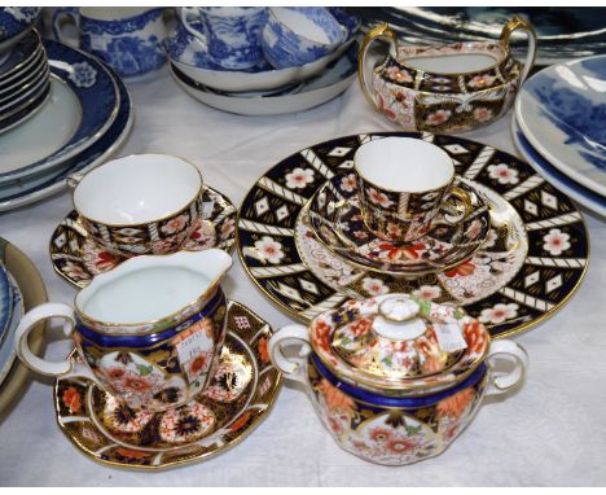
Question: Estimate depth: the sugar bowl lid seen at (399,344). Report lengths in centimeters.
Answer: 65.7 centimeters

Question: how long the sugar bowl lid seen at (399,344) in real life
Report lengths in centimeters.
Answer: 10.6 centimeters

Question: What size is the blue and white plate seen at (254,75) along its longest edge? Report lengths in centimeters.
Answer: 16.0 centimeters

